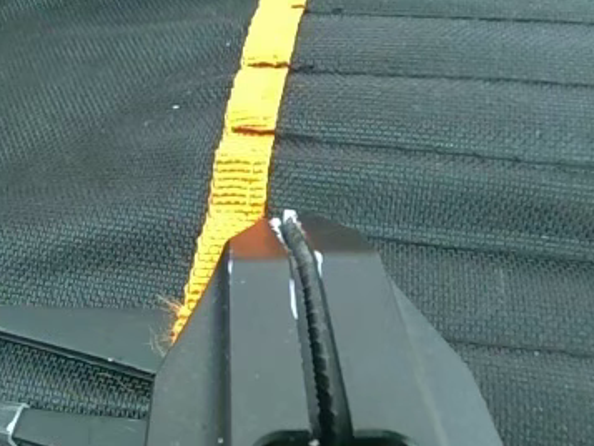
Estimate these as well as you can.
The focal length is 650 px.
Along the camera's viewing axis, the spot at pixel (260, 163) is 11.4 cm out.
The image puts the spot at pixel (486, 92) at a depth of 12.1 cm.
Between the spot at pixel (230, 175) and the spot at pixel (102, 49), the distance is 5.3 cm.
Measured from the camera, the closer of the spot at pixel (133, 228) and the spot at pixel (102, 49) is the spot at pixel (133, 228).
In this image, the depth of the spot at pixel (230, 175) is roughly 11.4 cm.
